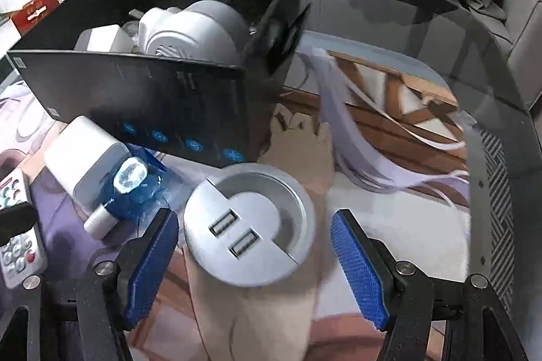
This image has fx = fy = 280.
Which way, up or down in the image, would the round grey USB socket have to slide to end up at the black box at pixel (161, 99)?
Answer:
Up.
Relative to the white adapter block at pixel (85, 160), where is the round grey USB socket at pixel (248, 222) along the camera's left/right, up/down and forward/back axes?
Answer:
Right 8.6 centimeters / down 2.3 centimeters / back 2.0 centimeters.
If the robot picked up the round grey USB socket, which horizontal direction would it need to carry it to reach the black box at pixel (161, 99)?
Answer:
Left.
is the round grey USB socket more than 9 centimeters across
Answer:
No.
